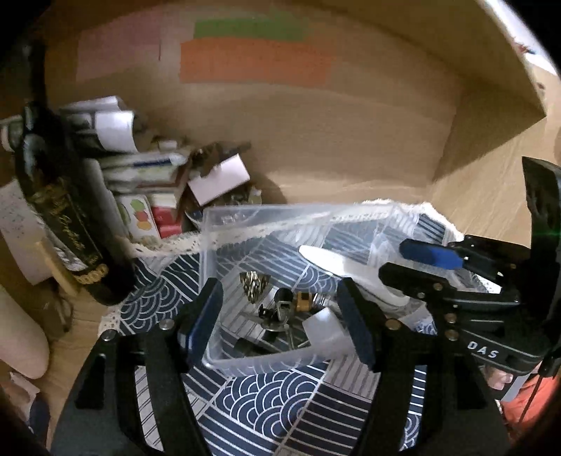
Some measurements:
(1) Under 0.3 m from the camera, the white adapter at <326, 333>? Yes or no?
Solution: Yes.
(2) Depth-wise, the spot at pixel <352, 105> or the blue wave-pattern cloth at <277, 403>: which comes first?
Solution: The blue wave-pattern cloth at <277, 403>.
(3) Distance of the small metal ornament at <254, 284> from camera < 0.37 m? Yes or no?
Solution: Yes.
